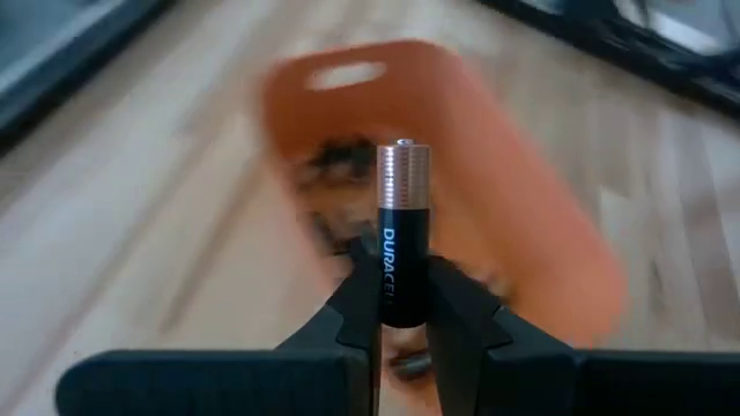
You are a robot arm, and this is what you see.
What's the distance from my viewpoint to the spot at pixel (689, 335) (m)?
0.287
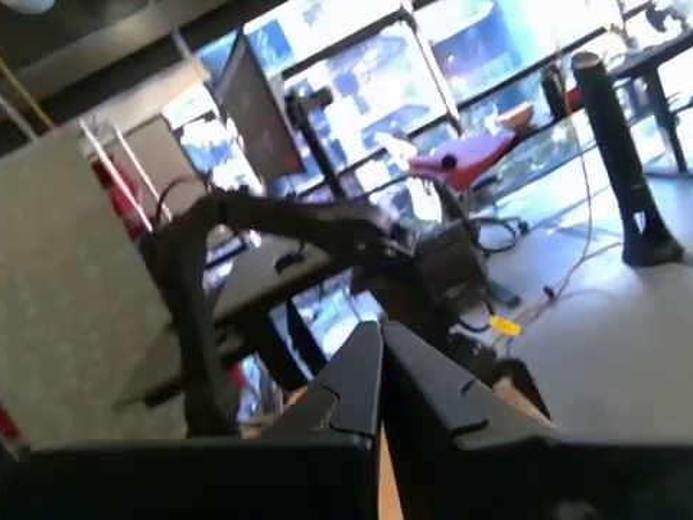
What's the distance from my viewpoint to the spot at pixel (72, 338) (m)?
2.164
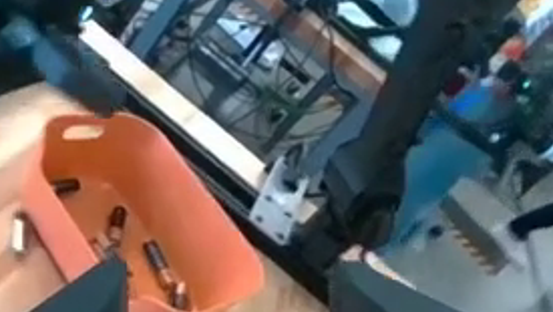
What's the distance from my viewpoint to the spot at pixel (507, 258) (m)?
4.038
